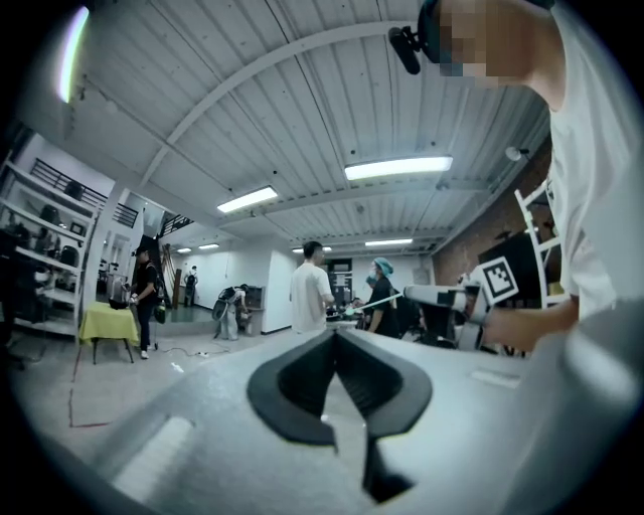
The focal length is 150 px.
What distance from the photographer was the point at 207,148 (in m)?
1.60

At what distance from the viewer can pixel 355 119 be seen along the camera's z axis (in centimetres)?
141.7

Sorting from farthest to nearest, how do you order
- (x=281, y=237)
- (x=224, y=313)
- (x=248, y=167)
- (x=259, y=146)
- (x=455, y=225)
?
1. (x=281, y=237)
2. (x=455, y=225)
3. (x=224, y=313)
4. (x=248, y=167)
5. (x=259, y=146)

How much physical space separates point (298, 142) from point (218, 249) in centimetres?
557.3

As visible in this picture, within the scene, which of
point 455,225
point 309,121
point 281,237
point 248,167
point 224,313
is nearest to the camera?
point 309,121

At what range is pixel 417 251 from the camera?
5.20 m

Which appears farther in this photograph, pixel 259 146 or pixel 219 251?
pixel 219 251

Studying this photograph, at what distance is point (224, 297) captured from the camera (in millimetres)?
3177

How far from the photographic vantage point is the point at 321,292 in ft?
4.89

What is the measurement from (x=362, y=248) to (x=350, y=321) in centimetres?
314.6

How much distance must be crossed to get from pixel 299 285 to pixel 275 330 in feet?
12.27

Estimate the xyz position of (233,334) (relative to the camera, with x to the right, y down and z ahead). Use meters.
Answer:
(-2.275, 1.896, 3.139)

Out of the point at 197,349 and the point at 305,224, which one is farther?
the point at 305,224

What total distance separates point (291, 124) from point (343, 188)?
58.29 inches

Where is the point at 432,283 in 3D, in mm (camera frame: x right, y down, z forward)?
(3974, 983, 5029)

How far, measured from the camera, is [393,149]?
1778mm

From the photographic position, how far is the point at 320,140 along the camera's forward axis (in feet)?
5.66

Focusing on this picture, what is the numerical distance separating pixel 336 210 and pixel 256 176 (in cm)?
190.0

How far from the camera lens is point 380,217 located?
12.368 feet

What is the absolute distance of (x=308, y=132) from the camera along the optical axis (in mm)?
1603

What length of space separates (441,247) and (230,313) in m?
6.64

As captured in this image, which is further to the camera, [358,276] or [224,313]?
[358,276]

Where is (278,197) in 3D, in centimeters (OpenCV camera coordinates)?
(-101.7, -124.8, 296.7)
